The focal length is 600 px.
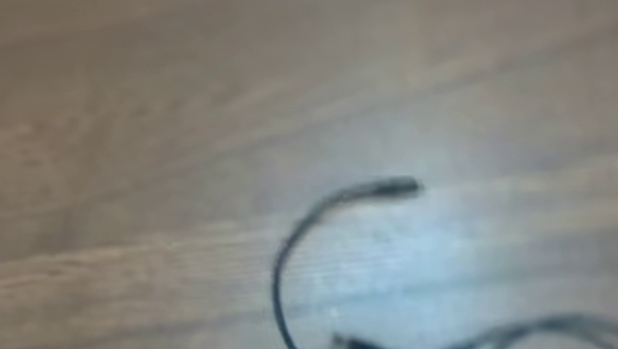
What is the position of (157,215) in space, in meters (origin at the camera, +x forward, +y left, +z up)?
(0.495, 0.127, -0.034)

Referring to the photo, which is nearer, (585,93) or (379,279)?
(379,279)

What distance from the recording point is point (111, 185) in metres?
0.505

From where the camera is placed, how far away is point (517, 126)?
1.658ft

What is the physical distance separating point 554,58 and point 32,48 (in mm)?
465

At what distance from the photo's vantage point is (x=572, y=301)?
45.9 centimetres

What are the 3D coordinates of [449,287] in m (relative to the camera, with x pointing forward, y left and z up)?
(0.466, -0.109, -0.088)

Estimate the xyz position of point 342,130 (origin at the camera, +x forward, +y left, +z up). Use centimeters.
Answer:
(51.2, -2.7, 3.7)

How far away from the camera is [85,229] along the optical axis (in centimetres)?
49.4

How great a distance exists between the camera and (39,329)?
1.537ft

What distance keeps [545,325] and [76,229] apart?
0.383 meters

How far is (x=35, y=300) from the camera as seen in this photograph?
477mm

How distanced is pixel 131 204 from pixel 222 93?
124mm

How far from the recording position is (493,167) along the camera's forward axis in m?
0.495

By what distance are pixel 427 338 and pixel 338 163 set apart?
0.515 feet

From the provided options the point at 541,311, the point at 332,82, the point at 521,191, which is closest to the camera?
the point at 541,311

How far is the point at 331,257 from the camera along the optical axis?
1.567 feet

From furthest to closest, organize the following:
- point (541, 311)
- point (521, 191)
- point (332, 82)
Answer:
point (332, 82), point (521, 191), point (541, 311)

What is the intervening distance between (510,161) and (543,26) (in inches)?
5.06

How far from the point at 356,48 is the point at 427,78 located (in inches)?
2.61

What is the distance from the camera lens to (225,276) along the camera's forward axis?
47.6cm

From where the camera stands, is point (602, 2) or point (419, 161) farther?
point (602, 2)
